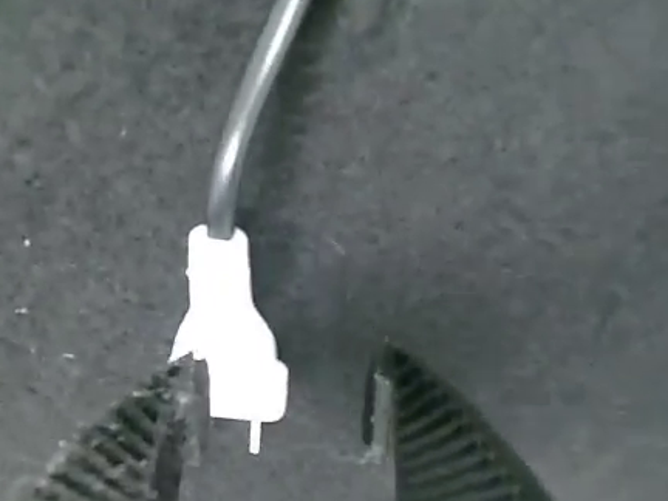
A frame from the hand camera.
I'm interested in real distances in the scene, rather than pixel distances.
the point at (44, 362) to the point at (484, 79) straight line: 0.10 m.
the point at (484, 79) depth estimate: 0.12 m.
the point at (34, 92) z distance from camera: 0.12 m.
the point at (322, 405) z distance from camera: 0.15 m.
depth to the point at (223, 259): 0.12 m.
